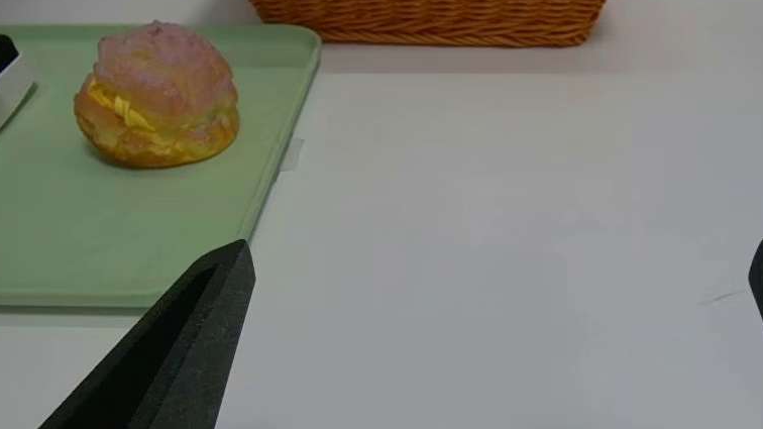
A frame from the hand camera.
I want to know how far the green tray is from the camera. 29.9cm.
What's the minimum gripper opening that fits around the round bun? 7.9cm.
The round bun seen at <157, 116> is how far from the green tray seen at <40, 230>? 7.6cm.
